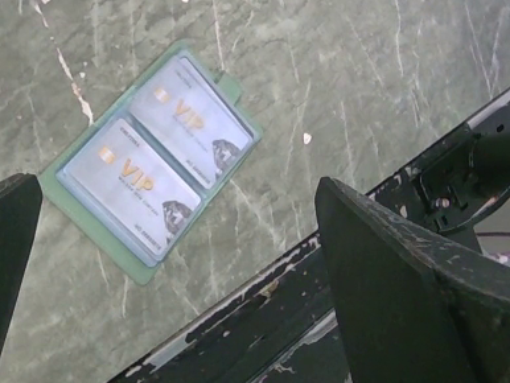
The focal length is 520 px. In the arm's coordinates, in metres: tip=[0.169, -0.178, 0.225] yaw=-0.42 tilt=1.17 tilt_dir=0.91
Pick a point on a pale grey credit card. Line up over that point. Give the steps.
Pale grey credit card: at (176, 104)
Where the gripper would land: (39, 223)
Gap right in the picture ~ 0.089 m
Gap up in the picture ~ 0.089 m
Picture right, in the arm's axes = (cos(yaw), sin(yaw)) = (cos(-0.42), sin(-0.42)) = (0.913, -0.408)
Picture up, in the arm's axes = (-sin(yaw), cos(yaw)) = (0.408, 0.913)
Move = gap right * picture right + gap up * picture up = 0.089 * (0.913, -0.408) + 0.089 * (0.408, 0.913) = (0.118, 0.045) m
Goal = tip + move = (0.169, -0.178) + (0.118, 0.045) = (0.287, -0.133) m
Distance to move = sqrt(0.118**2 + 0.045**2) = 0.126 m
Lined up already (within 0.02 m)? 0.126 >= 0.02, so no
